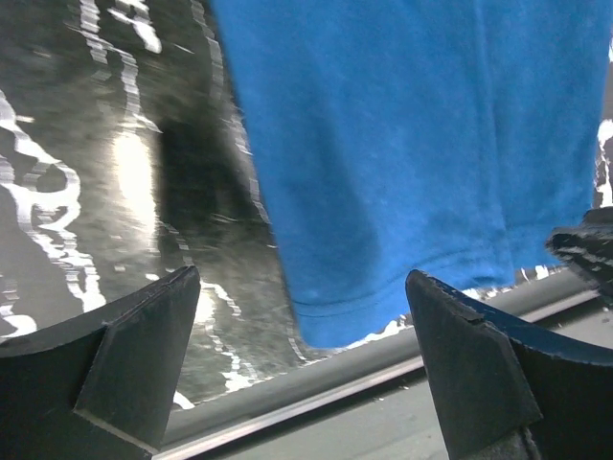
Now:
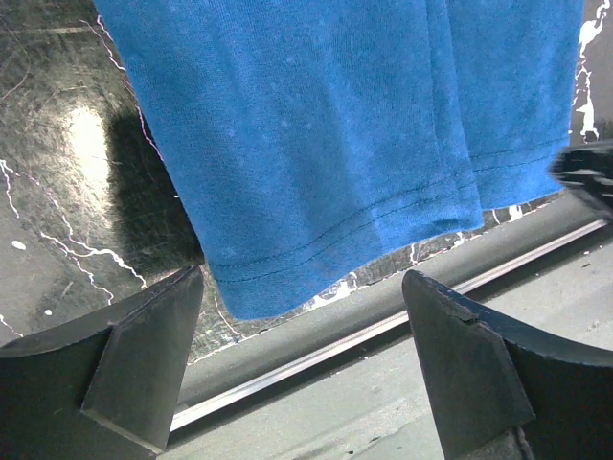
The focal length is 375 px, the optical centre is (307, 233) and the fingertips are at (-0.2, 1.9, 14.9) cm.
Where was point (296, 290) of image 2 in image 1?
[361, 327]
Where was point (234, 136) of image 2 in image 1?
[326, 206]
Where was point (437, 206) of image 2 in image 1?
[476, 265]
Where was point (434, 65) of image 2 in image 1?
[480, 157]
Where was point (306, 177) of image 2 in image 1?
[377, 239]
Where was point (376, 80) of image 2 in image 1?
[435, 168]
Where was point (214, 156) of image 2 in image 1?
[308, 221]
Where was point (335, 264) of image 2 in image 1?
[392, 308]
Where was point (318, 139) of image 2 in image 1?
[388, 210]
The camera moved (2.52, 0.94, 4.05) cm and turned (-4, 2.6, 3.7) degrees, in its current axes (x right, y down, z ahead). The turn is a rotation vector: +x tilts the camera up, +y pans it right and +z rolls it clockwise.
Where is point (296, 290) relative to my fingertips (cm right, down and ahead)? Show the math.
Match in image 1: (361, 327)
Lens distortion: small
With the camera's turn undone = (361, 327) rotated by (4, -2.6, -3.7) degrees = (348, 296)
Parallax in x = 348 - 296 = 52 px
Pixels from centre = 348 - 307 = 41 px
Depth = (focal length × move right - pixels from centre × move ahead) / parallax = (375 × 2.52 - 41 × 4.05) / 52 = (945 - 166.05) / 52 = 778.95 / 52 = 15.0 cm
Right of the camera = (x - centre x) × depth / focal length = (296 - 307) × 15.0 / 375 = -0.4 cm
Down from the camera = (y - centre y) × depth / focal length = (290 - 233) × 15.0 / 375 = 2.3 cm
Offset = (right, down, depth) - fingertips = (-0.4, 2.3, 15.0) - (-0.2, 1.9, 14.9) = (-0.2, 0.4, 0.1) cm
Would the fingertips close on that exact spot? yes
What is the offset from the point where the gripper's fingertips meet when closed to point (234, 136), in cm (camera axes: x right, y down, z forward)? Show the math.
Match in image 1: (326, 206)
Lens distortion: small
With the camera's turn undone = (326, 206) rotated by (4, -2.6, -3.7) degrees = (306, 179)
Parallax in x = 306 - 234 = 72 px
Pixels from centre = 306 - 307 = -1 px
Depth = (focal length × move right - pixels from centre × move ahead) / parallax = (375 × 2.52 - (-1) × 4.05) / 72 = (945 - (-4.05)) / 72 = 949.05 / 72 = 13.2 cm
Right of the camera = (x - centre x) × depth / focal length = (234 - 307) × 13.2 / 375 = -2.6 cm
Down from the camera = (y - centre y) × depth / focal length = (136 - 233) × 13.2 / 375 = -3.4 cm
Offset = (right, down, depth) - fingertips = (-2.6, -3.4, 13.2) - (-0.2, 1.9, 14.9) = (-2.4, -5.3, -1.7) cm
Would the fingertips close on that exact spot? no
